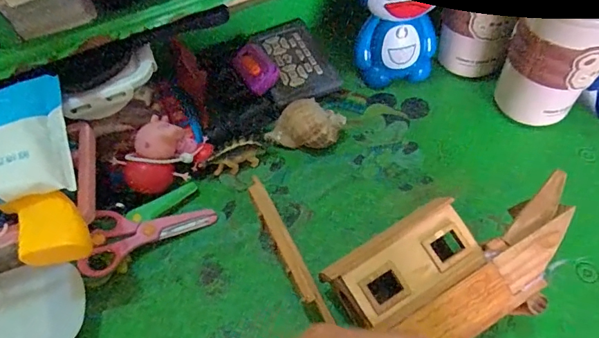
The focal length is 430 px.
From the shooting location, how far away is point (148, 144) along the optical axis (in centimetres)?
39.8

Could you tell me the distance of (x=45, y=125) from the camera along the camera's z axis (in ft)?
1.08

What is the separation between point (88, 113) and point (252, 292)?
0.701 feet

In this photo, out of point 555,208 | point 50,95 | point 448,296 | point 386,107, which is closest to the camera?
point 448,296

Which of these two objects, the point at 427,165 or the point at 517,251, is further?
the point at 427,165

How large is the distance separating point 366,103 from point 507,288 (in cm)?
25.5

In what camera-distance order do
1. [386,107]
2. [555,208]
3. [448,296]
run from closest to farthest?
[448,296], [555,208], [386,107]

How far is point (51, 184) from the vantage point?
30.9 cm

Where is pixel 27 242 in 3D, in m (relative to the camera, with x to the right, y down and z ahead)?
(-0.188, 0.051, 0.297)

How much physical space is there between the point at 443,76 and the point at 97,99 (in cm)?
36.7

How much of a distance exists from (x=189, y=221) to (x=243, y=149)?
88mm

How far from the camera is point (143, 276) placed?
1.256ft

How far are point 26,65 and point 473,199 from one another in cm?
40.9

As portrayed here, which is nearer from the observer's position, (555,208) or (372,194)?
(555,208)

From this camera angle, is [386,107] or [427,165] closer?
[427,165]

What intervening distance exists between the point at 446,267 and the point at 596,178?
220 millimetres

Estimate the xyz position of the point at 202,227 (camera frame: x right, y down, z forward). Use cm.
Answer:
(-9.2, 5.5, 40.7)

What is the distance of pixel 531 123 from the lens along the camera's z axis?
16.93 inches

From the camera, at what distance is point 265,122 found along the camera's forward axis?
18.36 inches

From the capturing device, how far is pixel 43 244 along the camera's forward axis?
29.2 centimetres

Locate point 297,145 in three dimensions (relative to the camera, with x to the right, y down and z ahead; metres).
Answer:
(-0.002, -0.024, 0.443)

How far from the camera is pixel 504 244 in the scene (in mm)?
297

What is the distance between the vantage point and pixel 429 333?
273 mm
